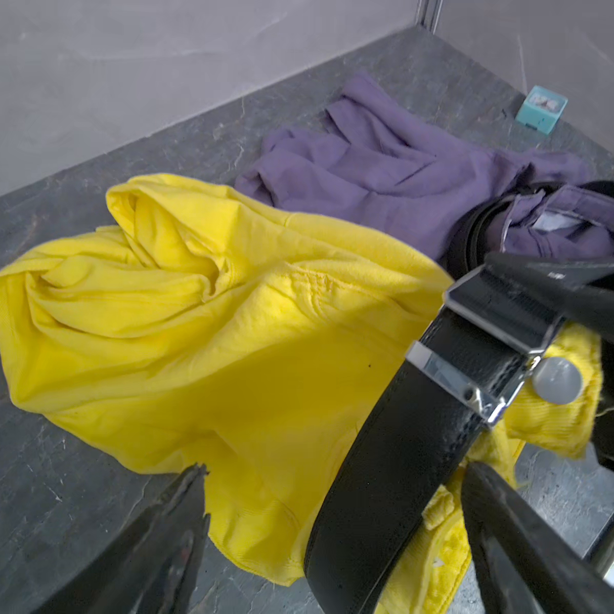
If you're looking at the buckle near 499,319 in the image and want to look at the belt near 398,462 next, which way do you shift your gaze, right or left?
left

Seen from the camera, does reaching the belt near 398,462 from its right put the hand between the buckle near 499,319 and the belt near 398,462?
yes

